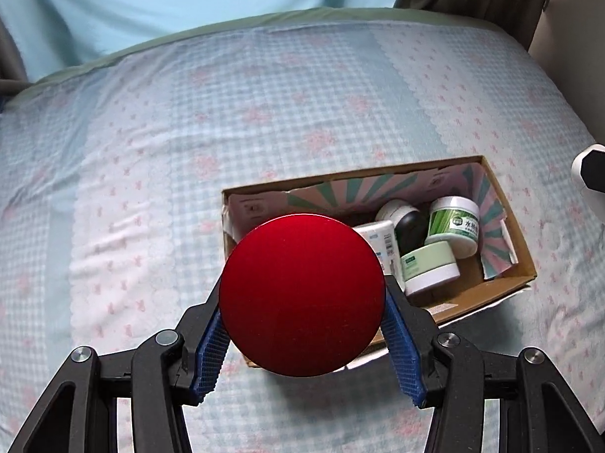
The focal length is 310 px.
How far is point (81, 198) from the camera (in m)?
0.384
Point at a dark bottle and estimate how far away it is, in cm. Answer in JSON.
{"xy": [411, 226], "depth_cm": 33.2}
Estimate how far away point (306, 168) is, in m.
0.420
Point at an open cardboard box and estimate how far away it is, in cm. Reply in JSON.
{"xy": [514, 241], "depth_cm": 29.3}
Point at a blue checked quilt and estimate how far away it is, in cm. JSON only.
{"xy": [159, 196], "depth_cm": 39.3}
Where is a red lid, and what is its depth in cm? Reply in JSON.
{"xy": [302, 293], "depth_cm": 8.5}
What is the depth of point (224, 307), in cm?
8.5
